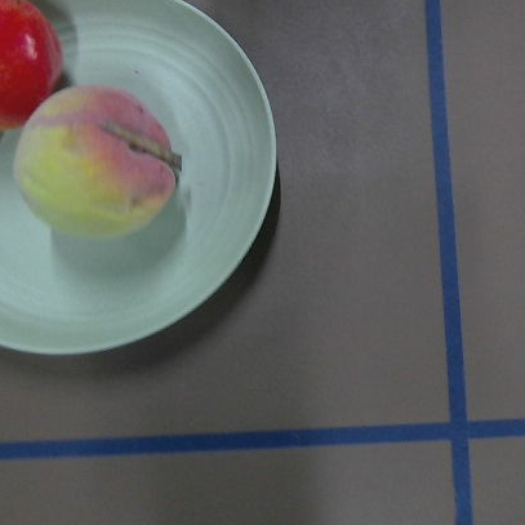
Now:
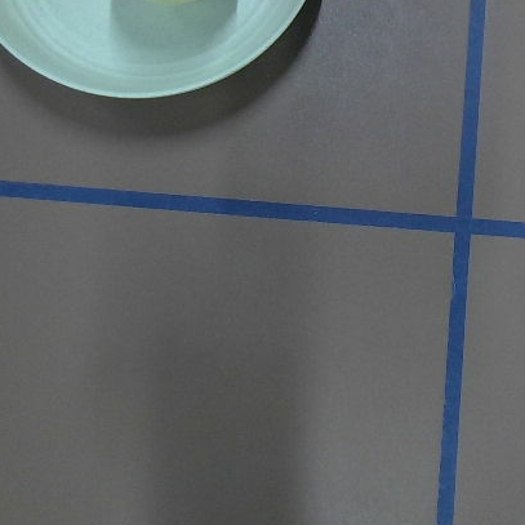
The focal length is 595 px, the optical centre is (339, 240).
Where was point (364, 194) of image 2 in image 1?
[350, 410]
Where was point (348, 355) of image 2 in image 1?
out of view
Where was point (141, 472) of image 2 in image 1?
out of view
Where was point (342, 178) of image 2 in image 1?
[324, 396]
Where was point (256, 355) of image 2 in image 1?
out of view
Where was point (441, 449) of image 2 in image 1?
out of view
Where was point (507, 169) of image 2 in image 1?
[497, 363]
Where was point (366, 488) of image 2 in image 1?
out of view
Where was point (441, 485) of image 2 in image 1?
out of view
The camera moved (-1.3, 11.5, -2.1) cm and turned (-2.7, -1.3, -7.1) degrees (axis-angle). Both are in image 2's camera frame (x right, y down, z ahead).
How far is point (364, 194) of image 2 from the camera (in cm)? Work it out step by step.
In image 1: (350, 410)
Lens distortion: small
With the camera's turn undone = (350, 410) rotated by (2.7, 1.3, 7.1) degrees = (344, 381)
Parallax in y = 381 - 194 = 187 px
Pixels from centre = 381 - 240 = 141 px
Depth = (focal length · move down - pixels from centre · move ahead) / parallax = (595 · 11.5 - 141 · (-2.1)) / 187 = (6842.5 - (-296.1)) / 187 = 7138.6 / 187 = 38.2 cm
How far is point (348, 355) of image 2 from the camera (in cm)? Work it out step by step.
In image 1: out of view, so can't triangulate
Depth by eye ≈ 37.1 cm
